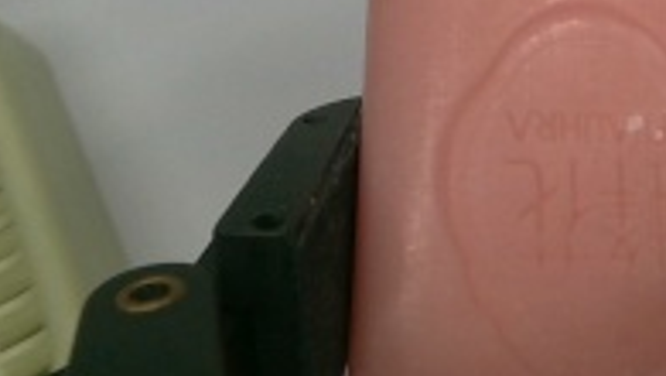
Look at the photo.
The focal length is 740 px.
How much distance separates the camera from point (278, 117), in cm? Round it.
20 centimeters
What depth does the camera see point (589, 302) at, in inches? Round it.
3 inches
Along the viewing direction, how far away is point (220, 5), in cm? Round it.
22 centimeters
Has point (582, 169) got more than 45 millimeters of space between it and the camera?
yes
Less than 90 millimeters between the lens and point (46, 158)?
no
